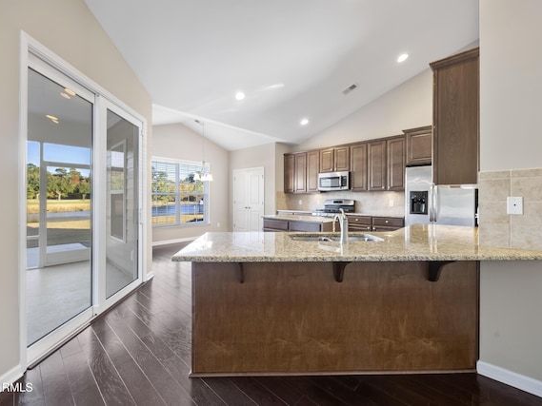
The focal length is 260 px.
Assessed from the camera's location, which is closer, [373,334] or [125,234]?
[373,334]

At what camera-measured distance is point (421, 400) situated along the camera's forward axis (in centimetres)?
155

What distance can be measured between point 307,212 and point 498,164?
468 cm

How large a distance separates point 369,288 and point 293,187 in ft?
16.3

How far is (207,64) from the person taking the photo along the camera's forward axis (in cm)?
327

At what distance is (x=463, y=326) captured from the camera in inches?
71.3

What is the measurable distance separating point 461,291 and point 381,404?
0.92 metres

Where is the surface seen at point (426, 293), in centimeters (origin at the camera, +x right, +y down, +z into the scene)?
(106, 62, 181)

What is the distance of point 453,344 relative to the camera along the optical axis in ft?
5.93

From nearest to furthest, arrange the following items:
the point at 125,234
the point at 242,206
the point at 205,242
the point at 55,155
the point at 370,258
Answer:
the point at 370,258
the point at 205,242
the point at 55,155
the point at 125,234
the point at 242,206

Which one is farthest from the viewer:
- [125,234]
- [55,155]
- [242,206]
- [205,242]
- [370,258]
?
[242,206]

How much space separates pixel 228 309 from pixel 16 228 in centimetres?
149

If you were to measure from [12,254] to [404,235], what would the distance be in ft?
9.37

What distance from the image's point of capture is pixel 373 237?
7.01ft

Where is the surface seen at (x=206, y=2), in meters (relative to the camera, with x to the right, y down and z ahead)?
(-0.61, -1.88, 2.40)

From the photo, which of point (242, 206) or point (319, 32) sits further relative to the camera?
point (242, 206)

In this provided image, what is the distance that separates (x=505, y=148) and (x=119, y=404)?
2.83m

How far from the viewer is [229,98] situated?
4301 mm

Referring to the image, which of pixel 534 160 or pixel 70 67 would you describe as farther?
pixel 70 67

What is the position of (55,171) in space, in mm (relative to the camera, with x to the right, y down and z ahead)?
(-1952, -284, 2261)

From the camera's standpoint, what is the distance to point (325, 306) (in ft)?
5.85

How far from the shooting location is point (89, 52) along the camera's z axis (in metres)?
2.34

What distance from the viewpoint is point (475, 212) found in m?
3.74
